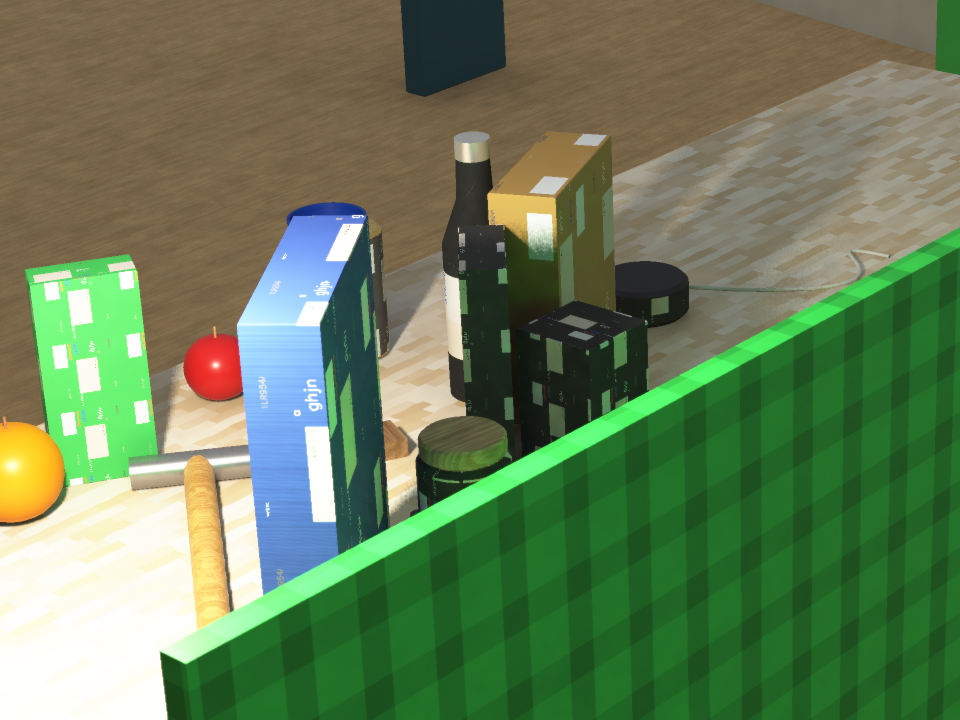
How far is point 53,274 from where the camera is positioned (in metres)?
1.957

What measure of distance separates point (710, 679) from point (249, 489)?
1.846 ft

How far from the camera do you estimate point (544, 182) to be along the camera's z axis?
6.617 feet

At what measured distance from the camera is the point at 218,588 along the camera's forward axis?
1.795 meters

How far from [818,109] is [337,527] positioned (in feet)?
4.367

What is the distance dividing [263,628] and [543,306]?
828mm

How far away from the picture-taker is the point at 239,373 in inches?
83.75

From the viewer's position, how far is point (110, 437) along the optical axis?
6.579ft

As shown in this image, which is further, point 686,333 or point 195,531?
point 686,333

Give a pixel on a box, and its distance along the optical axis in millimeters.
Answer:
[577, 369], 1926 millimeters

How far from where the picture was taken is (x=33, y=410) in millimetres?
4070

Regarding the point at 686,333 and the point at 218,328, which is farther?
the point at 218,328

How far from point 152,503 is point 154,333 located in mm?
2389

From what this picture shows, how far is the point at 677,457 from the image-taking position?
1460 mm

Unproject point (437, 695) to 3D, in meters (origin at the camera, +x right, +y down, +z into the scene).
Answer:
(-0.023, 0.183, 1.348)

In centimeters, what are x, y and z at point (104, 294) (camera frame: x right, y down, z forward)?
(-29.8, -5.2, 195.7)

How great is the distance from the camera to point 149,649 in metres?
1.768

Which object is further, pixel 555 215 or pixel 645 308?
pixel 645 308
